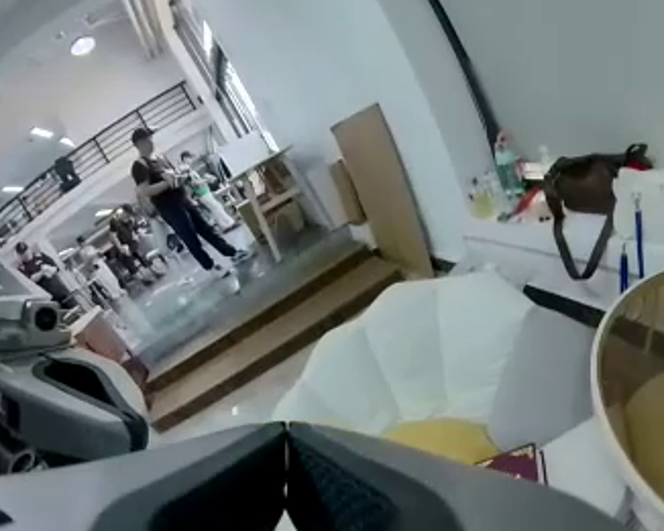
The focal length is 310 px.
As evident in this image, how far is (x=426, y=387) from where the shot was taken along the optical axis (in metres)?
0.834

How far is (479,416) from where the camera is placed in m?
0.727

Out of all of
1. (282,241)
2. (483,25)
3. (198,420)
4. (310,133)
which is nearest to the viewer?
(483,25)

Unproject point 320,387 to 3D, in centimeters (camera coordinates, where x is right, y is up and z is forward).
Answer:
(-2.9, -37.3, 90.3)

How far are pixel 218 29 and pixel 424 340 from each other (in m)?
3.455

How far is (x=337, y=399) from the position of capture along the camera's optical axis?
34.80 inches

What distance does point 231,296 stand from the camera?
91.99 inches

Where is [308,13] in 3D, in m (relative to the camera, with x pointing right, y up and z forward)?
(-0.090, 1.361, 1.402)

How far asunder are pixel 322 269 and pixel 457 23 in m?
1.608

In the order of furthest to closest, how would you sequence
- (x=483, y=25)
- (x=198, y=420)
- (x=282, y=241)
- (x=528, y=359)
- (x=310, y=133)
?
(x=282, y=241)
(x=310, y=133)
(x=198, y=420)
(x=483, y=25)
(x=528, y=359)

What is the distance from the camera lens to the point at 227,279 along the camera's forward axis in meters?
2.710

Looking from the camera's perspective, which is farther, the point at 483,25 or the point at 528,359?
the point at 483,25

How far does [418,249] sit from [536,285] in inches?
34.21

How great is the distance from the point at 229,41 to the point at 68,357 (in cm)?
346.9

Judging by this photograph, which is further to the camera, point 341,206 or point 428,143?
point 341,206

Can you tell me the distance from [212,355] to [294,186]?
1409mm

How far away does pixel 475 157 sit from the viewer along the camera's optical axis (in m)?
1.282

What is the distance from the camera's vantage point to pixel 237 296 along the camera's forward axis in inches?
91.28

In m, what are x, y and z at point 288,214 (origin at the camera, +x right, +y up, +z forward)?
(-0.420, 0.498, 2.952)

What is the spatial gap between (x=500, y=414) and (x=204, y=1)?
384.6cm

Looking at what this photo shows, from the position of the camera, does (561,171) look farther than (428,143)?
No

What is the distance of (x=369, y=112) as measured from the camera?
155.1cm

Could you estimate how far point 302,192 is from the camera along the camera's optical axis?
7.878 ft
